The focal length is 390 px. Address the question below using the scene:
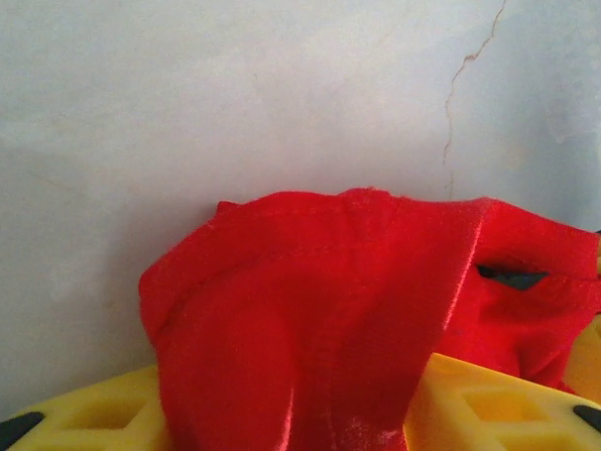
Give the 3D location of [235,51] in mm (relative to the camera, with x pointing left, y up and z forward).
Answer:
(16, 42, 93)

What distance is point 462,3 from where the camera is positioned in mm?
150

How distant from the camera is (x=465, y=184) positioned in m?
0.16

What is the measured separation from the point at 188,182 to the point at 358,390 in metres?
0.06

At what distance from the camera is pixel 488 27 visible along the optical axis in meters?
0.16

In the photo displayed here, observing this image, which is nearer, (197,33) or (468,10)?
(197,33)

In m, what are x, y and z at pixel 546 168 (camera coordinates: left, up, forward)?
(-0.130, 0.030, 0.204)

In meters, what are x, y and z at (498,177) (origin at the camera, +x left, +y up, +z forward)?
(-0.088, 0.021, 0.173)

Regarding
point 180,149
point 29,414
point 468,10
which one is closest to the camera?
point 29,414

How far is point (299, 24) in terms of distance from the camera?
103 mm

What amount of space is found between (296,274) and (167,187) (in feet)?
0.11

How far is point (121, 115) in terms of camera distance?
3.07 inches

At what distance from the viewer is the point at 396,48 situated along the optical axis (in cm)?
12.7

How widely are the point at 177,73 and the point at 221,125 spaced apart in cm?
1.4

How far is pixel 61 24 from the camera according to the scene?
2.80 inches

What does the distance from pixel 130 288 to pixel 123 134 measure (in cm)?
3.2

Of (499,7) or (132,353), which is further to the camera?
(499,7)

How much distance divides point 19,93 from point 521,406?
104 millimetres

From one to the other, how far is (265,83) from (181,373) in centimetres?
6.9

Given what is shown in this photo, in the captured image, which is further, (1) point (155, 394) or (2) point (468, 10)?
(2) point (468, 10)

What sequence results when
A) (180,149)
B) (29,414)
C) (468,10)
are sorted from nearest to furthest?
(29,414) → (180,149) → (468,10)

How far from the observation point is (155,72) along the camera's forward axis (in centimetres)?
8.2

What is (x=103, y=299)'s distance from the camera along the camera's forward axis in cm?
7.8
